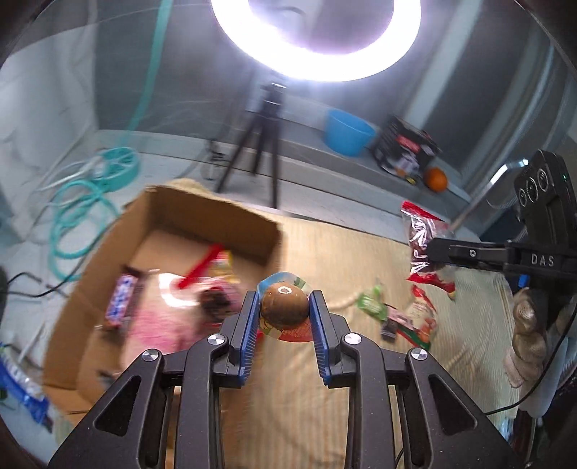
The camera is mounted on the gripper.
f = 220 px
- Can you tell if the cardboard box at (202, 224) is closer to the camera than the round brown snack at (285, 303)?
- No
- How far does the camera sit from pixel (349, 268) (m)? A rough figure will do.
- 0.31m
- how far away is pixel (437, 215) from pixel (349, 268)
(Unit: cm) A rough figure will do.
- 39cm
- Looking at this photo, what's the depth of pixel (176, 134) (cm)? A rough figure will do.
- 38cm
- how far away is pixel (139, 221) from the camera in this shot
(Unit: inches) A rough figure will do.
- 8in
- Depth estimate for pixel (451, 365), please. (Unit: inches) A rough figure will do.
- 10in
